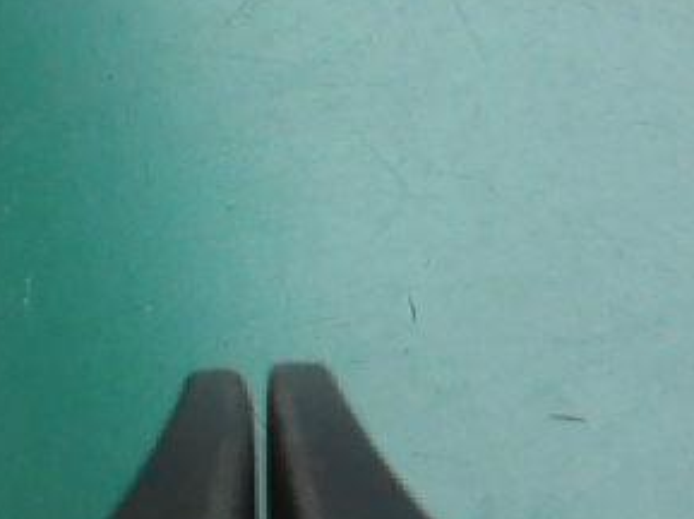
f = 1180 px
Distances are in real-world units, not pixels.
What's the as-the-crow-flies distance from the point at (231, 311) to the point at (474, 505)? 8.8cm
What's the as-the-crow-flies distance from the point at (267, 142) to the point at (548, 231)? 9.2cm
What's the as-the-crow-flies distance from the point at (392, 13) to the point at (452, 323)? 11.1cm
